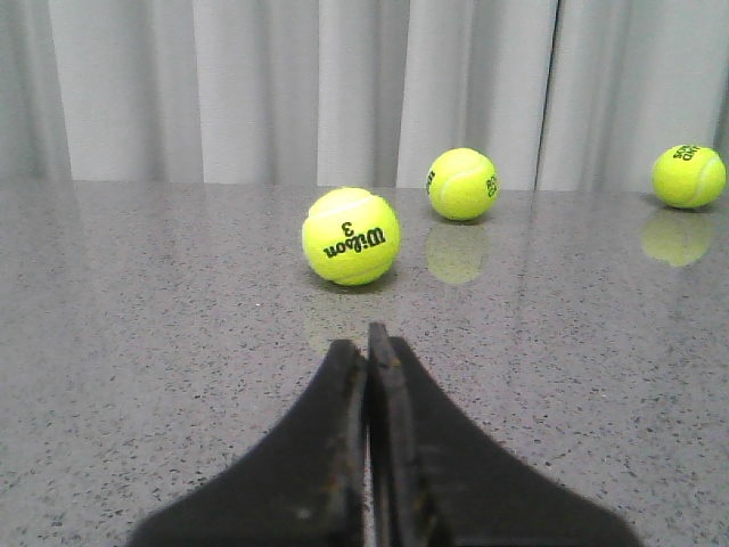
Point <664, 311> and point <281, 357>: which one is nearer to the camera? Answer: point <281, 357>
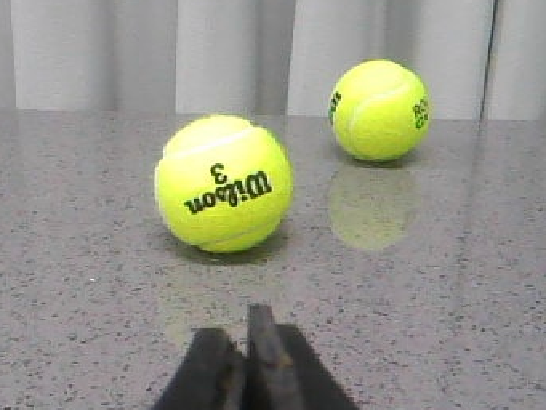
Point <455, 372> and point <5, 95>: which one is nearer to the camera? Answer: point <455, 372>
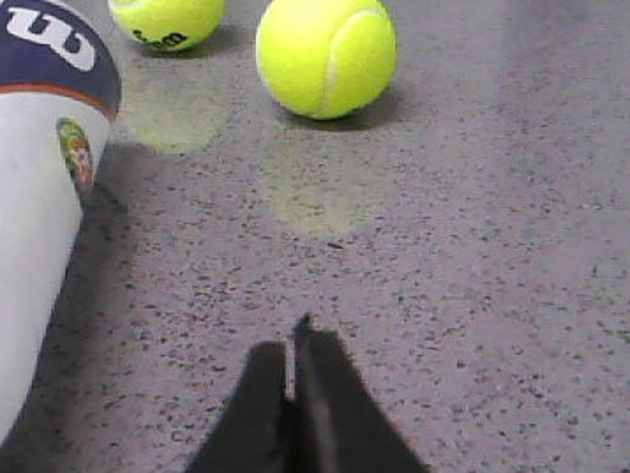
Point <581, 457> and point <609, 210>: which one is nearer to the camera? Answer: point <581, 457>
